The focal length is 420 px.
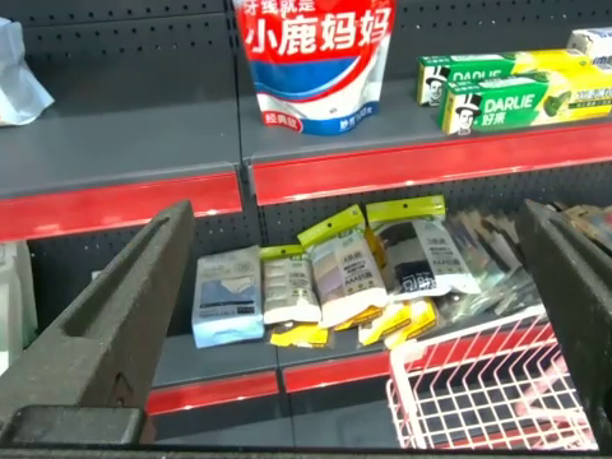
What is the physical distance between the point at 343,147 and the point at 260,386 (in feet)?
1.535

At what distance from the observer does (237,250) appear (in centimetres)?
84.2

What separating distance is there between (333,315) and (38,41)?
589 mm

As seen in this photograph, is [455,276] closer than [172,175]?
No

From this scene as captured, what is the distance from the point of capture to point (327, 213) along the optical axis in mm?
858

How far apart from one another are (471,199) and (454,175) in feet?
1.609

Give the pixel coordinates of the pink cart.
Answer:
(463, 343)

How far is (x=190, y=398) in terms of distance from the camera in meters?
0.708

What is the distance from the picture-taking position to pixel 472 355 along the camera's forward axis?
76.2 centimetres

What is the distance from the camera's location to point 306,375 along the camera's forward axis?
0.713 metres

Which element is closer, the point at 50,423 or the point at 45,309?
the point at 50,423

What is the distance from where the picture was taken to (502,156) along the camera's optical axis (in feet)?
1.424

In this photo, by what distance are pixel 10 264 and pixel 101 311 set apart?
2.602ft

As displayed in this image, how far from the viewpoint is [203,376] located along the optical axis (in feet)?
2.301

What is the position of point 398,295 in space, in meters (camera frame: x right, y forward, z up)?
(0.157, 0.712, -0.111)

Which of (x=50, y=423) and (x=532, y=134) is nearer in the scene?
(x=50, y=423)

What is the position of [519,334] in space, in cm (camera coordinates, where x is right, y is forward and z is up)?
(39.2, 76.2, -19.3)

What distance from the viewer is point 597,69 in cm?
43.1
